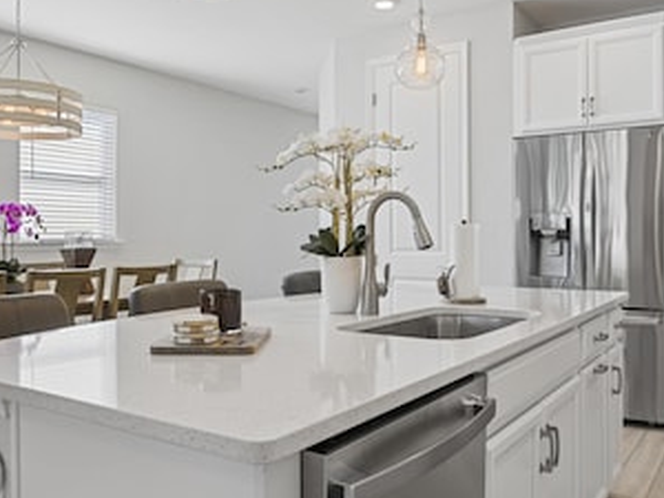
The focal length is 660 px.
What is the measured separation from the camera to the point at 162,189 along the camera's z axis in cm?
640

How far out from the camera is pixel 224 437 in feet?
2.77

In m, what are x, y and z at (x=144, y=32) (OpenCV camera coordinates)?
(-1.44, -1.67, 5.04)

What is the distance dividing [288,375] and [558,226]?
10.7 feet

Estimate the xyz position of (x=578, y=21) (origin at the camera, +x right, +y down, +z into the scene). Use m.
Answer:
(1.86, -1.73, 4.95)

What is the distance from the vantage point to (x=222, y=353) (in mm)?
1417

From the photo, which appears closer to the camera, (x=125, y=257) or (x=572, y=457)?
(x=572, y=457)

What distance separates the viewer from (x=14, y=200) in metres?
5.15

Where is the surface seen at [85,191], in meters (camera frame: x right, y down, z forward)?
(-2.13, -0.50, 5.71)

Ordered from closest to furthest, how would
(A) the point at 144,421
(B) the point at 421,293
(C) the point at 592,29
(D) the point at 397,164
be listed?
(A) the point at 144,421
(B) the point at 421,293
(C) the point at 592,29
(D) the point at 397,164

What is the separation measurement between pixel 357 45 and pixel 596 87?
6.24ft

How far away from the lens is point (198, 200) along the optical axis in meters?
6.77

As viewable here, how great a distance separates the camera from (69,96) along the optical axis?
3.72 m

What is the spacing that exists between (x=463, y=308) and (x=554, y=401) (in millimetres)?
495

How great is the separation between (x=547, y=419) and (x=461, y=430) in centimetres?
70

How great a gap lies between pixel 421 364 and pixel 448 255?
3.46 metres

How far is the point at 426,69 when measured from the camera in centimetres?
307

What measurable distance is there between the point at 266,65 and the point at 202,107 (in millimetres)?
1059

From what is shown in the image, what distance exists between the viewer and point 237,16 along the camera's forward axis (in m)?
4.74

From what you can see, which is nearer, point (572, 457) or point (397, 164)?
point (572, 457)

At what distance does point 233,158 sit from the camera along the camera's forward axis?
23.6 ft

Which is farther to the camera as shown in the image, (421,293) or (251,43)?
(251,43)

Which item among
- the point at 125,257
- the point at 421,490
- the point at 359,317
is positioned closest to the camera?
the point at 421,490
